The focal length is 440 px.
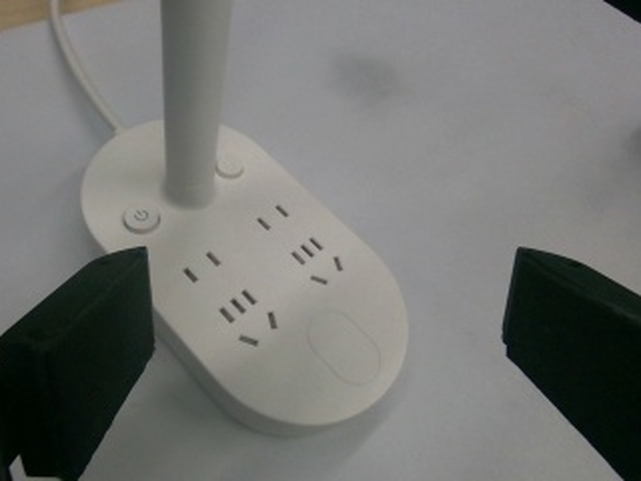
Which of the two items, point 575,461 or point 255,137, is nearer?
point 575,461

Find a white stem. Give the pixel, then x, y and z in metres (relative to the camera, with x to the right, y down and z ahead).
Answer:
(195, 95), at (-0.045, -0.052, 0.150)

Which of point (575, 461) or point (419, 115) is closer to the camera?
point (575, 461)

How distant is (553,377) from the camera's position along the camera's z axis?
0.09m

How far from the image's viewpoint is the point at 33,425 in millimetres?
62

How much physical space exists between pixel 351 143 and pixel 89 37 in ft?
0.64

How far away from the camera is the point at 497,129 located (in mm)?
352

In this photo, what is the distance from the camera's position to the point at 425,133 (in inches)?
12.84

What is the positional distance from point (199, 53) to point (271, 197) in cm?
9.2

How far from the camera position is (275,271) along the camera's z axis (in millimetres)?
197

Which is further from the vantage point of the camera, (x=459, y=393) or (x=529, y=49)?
(x=529, y=49)

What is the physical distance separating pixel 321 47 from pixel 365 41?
4.5 cm

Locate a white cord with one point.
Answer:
[79,71]

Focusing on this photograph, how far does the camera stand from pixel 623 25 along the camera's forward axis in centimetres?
52.1

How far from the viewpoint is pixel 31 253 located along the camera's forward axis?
200 mm

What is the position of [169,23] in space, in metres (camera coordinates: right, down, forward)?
(-0.047, -0.067, 0.130)

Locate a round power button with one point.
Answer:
(141, 217)

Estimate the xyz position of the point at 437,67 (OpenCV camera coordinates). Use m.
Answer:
(0.099, -0.148, 0.378)

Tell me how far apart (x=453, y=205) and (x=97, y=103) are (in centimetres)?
23.1

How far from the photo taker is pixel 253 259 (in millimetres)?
197
